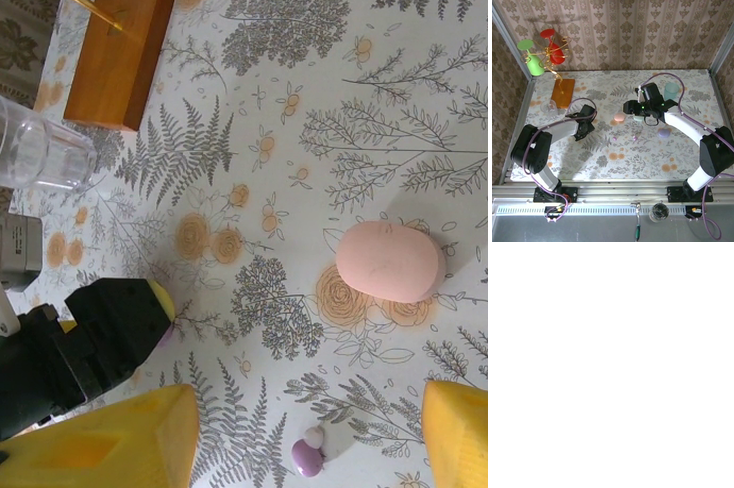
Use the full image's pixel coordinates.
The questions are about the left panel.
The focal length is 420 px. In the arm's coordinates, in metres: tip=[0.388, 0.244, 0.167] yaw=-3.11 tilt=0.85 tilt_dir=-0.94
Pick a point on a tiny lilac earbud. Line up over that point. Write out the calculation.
Tiny lilac earbud: at (307, 454)
Spot straight below the gripper: (463, 364)
Gap right in the picture ~ -0.092 m
Gap up in the picture ~ -0.052 m
Picture right, in the arm's axes = (cos(yaw), sin(yaw)) = (cos(-3.11), sin(-3.11)) = (-1.000, -0.032)
Picture up, in the arm's axes = (-sin(yaw), cos(yaw)) = (0.032, -1.000)
Move = gap right * picture right + gap up * picture up = -0.092 * (-1.000, -0.032) + (-0.052) * (0.032, -1.000) = (0.090, 0.055) m
Target = tip + move = (0.388, 0.244) + (0.090, 0.055) = (0.478, 0.299) m
Length of the move = sqrt(0.090**2 + 0.055**2) = 0.105 m
Lined up before the move (within 0.02 m)? 0.105 >= 0.02, so no
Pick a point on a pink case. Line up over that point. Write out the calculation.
Pink case: at (387, 262)
Spot straight below the gripper: (463, 364)
Gap right in the picture ~ -0.027 m
Gap up in the picture ~ 0.054 m
Picture right, in the arm's axes = (cos(yaw), sin(yaw)) = (cos(-3.11), sin(-3.11)) = (-1.000, -0.032)
Picture up, in the arm's axes = (-sin(yaw), cos(yaw)) = (0.032, -1.000)
Move = gap right * picture right + gap up * picture up = -0.027 * (-1.000, -0.032) + 0.054 * (0.032, -1.000) = (0.029, -0.053) m
Target = tip + move = (0.388, 0.244) + (0.029, -0.053) = (0.417, 0.191) m
Length of the move = sqrt(0.029**2 + (-0.053)**2) = 0.060 m
Lined up before the move (within 0.02 m)? 0.060 >= 0.02, so no
